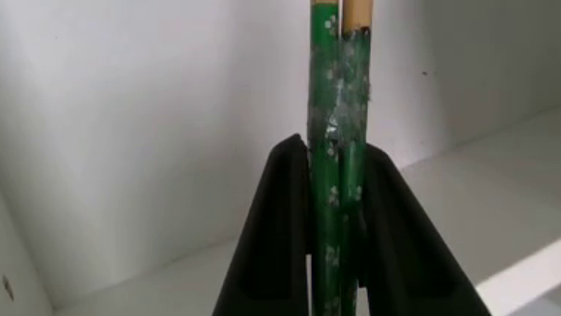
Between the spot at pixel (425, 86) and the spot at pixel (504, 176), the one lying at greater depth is the spot at pixel (425, 86).
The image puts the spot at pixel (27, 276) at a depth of 22 centimeters.
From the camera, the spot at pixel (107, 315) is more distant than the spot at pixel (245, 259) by 15 centimeters.
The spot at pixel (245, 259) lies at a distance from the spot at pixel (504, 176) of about 21 centimeters.
